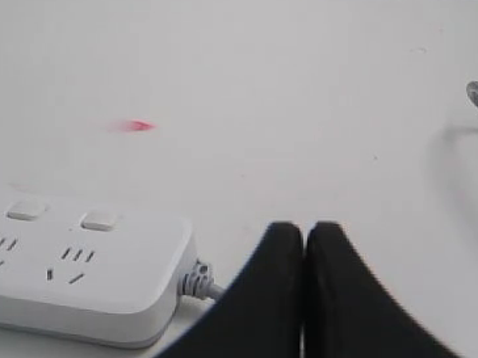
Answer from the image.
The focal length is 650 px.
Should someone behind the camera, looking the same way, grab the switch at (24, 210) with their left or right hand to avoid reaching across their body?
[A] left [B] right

[A] left

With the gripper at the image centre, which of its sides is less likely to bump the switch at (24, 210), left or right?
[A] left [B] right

[B] right

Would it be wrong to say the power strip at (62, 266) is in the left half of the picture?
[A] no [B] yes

[A] no

